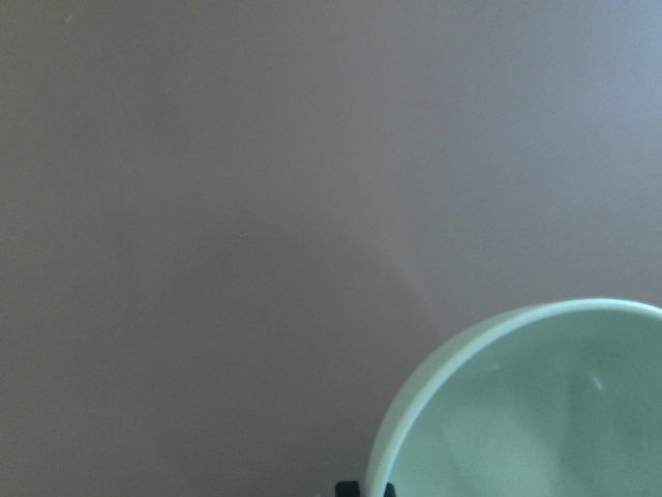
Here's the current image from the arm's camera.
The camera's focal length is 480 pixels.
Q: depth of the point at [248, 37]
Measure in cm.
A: 25.4
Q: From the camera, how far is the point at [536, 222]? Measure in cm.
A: 28.2
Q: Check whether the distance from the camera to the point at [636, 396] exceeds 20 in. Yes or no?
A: No
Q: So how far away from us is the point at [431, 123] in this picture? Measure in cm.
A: 27.2
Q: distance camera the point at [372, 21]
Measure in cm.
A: 26.8
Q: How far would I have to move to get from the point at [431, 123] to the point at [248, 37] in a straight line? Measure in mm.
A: 110
